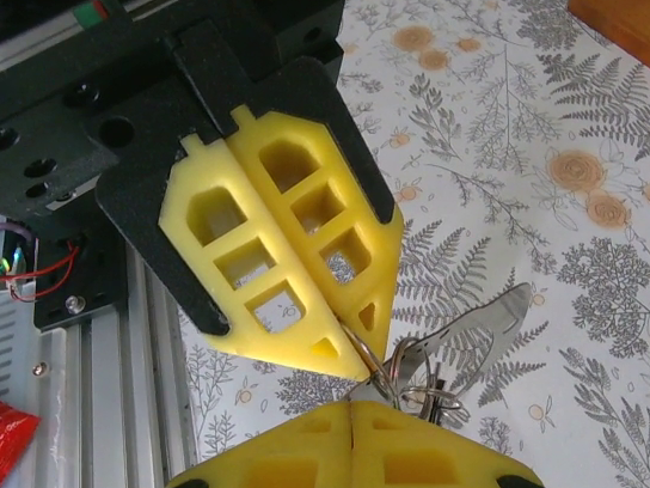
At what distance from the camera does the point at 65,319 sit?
0.352 metres

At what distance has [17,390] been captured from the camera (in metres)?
0.339

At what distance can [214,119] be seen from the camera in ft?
0.297

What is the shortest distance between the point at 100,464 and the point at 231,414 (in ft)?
0.290

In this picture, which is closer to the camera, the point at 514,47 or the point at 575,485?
the point at 575,485

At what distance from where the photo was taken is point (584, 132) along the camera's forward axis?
14.45 inches

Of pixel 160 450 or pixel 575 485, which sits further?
pixel 160 450

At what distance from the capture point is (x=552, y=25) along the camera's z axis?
0.439 m

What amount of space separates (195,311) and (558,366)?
0.848 ft

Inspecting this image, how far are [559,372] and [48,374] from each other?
13.70 inches

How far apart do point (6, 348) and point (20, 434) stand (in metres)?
0.079

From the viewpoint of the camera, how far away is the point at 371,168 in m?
0.101

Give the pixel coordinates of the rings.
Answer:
[431,382]

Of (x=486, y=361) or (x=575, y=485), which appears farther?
(x=486, y=361)

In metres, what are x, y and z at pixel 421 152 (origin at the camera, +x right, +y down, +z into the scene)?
(0.080, -0.076, 0.386)

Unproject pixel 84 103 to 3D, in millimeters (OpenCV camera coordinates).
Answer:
(-46, -27, 91)

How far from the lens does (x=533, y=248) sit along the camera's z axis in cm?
32.3

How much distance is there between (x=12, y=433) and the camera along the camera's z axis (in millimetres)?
306
